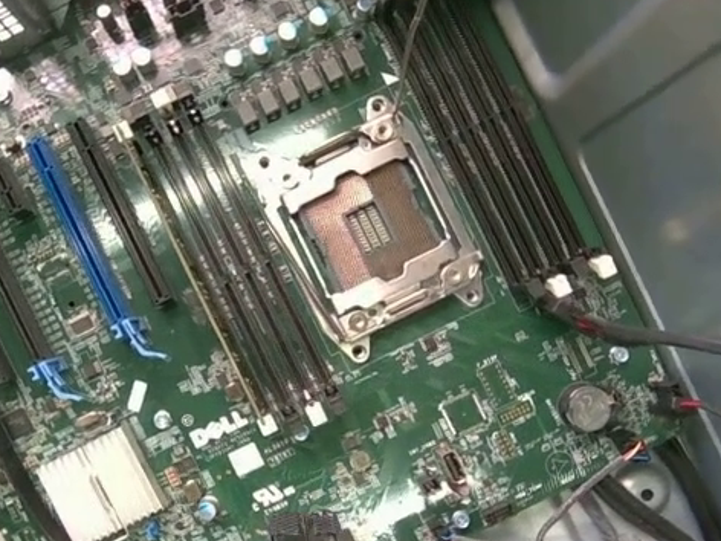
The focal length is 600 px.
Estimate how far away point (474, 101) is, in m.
0.262
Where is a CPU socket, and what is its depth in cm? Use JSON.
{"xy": [362, 217], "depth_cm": 26.7}
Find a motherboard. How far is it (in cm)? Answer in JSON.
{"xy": [203, 275], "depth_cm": 26.9}
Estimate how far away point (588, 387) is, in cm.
26.2
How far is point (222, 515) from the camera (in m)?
0.273
